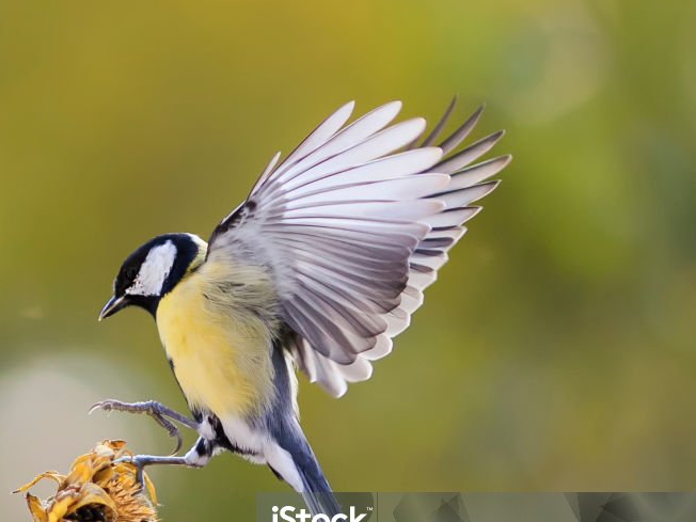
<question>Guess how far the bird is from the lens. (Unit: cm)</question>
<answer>41.9</answer>
